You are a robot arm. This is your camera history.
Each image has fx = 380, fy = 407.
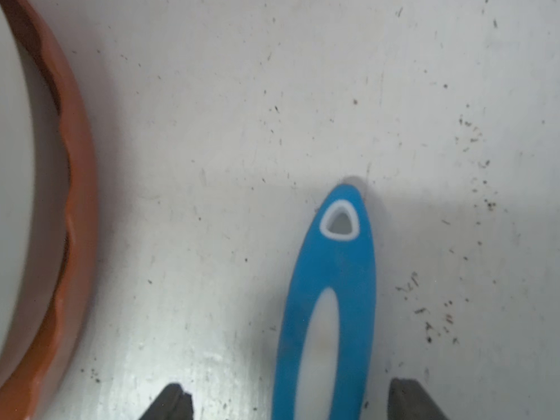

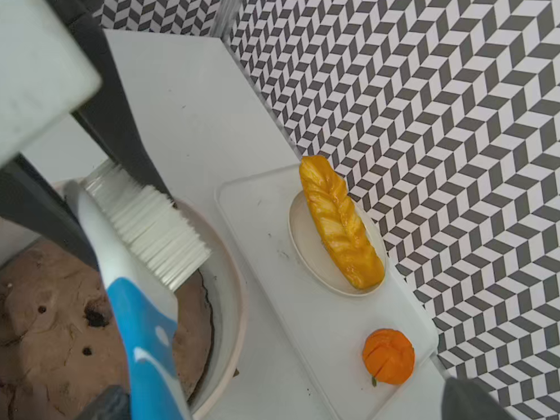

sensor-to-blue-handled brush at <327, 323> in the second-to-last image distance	117 mm
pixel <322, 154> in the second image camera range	728 mm
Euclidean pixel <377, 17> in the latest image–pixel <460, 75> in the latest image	156 mm
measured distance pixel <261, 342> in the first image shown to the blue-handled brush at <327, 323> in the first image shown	22 mm
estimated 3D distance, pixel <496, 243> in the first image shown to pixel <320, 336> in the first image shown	59 mm
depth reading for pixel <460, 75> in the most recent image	526 mm
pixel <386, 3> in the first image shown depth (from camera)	126 mm
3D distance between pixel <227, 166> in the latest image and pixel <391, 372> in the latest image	379 mm
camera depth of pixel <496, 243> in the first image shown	120 mm
